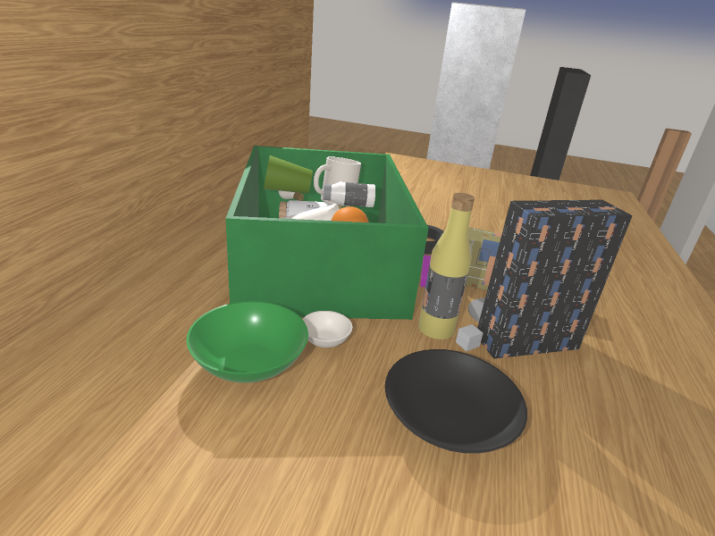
<question>Need depth of the surface at (565, 273) from the camera. Use cm.</question>
<answer>67.2 centimeters</answer>
<question>Need depth of the cup at (287, 176) from the camera. Use cm.</question>
<answer>94.1 centimeters</answer>
<question>Need depth of the block at (469, 338) from the camera. Use cm.</question>
<answer>72.1 centimeters</answer>
